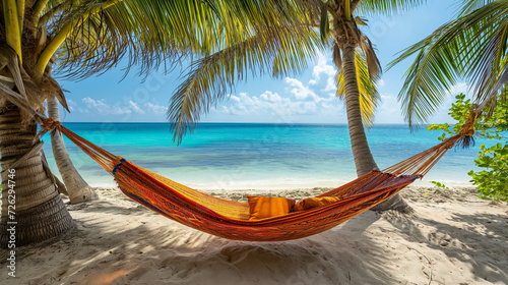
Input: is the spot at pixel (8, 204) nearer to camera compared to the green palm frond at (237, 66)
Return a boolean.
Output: true
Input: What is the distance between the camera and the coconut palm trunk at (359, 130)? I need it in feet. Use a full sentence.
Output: The z-distance from the camera to the coconut palm trunk at (359, 130) is 9.1ft.
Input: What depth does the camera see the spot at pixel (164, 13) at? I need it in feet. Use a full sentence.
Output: Looking through the camera, the spot at pixel (164, 13) is about 6.3ft away.
